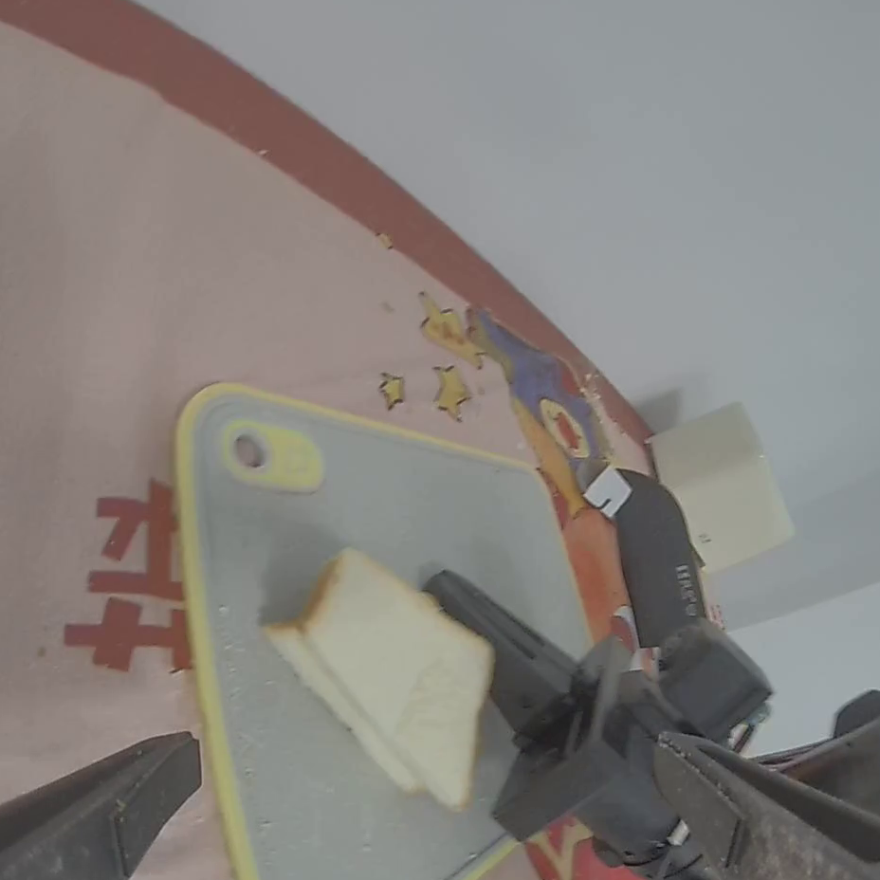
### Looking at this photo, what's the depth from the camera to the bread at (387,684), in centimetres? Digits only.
15.0

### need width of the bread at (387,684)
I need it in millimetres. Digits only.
51

